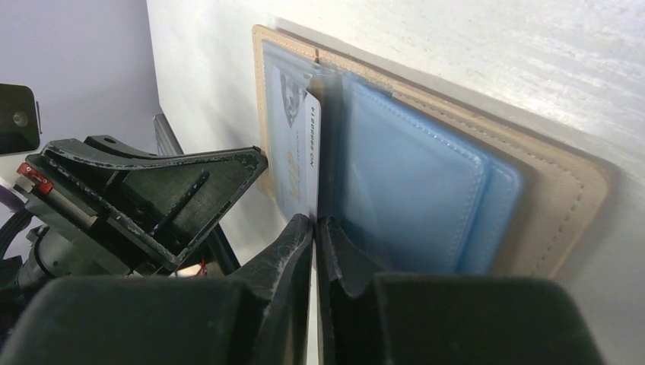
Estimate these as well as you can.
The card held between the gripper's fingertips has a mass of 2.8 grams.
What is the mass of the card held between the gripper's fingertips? 2.8 grams
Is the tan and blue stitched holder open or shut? Open
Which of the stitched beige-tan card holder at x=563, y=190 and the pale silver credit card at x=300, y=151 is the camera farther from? The pale silver credit card
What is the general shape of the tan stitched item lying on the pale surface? Rectangular with rounded corners
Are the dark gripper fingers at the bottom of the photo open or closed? The gripper is closed, with its fingertips brought together on a thin card.
